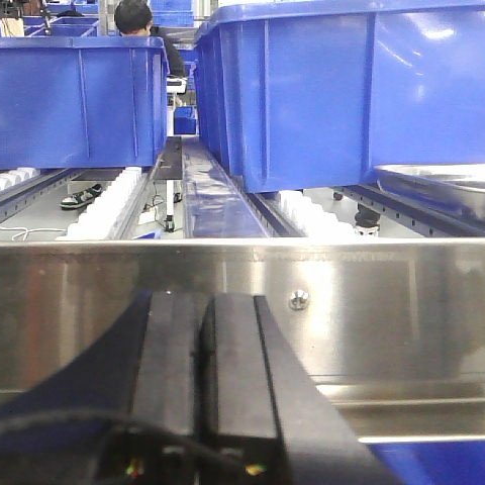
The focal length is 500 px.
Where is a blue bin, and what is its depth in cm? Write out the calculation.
Position in the image: (64, 115)
Edge pixels: (30, 37), (31, 166)
Size in the image = √((31 - 30)² + (166 - 37)²) = 129 px
Physical size ≈ 16.9 cm
Depth = focal length · physical size / size in the image = 500 · 16.9 / 129 = 65.5 cm
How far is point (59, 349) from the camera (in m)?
0.216
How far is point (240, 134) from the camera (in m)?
0.477
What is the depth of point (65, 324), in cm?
21.5
